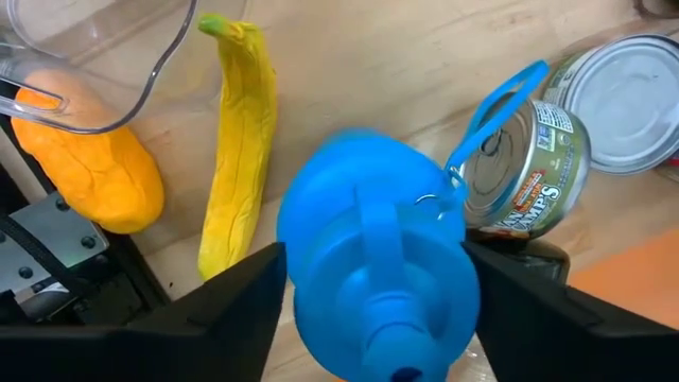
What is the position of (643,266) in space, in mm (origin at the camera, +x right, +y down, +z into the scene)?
(242, 58, 273)

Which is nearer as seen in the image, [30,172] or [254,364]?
[254,364]

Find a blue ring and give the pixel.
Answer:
(499,101)

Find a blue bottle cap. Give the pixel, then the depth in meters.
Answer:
(373, 260), 0.074 meters

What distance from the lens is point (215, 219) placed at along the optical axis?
23.3cm

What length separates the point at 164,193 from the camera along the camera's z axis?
259mm

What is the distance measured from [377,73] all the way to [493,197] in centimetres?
11.5

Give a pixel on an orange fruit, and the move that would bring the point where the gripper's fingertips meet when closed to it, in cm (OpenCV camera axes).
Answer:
(91, 169), offset (-16.2, -3.4, 9.6)

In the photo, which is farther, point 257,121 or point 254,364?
point 257,121

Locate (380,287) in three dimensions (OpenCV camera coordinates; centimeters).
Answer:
(0.8, 2.0, 7.3)

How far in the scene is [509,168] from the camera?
186 millimetres

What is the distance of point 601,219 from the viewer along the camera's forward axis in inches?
10.39

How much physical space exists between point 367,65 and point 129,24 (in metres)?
0.165

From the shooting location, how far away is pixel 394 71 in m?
0.239

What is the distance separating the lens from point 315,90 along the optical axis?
0.795 ft

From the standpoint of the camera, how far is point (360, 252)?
0.252 feet

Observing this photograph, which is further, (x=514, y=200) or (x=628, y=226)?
(x=628, y=226)

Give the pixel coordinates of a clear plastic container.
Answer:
[101,48]

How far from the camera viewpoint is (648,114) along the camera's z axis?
0.216 metres

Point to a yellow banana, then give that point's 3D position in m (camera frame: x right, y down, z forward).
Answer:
(239, 138), at (-0.068, -0.036, 0.225)

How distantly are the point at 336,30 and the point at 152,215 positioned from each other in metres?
0.177

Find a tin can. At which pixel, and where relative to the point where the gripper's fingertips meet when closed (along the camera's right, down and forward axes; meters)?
[530, 149], offset (0.084, -0.042, 0.062)

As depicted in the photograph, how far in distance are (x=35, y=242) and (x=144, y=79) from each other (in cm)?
12.4
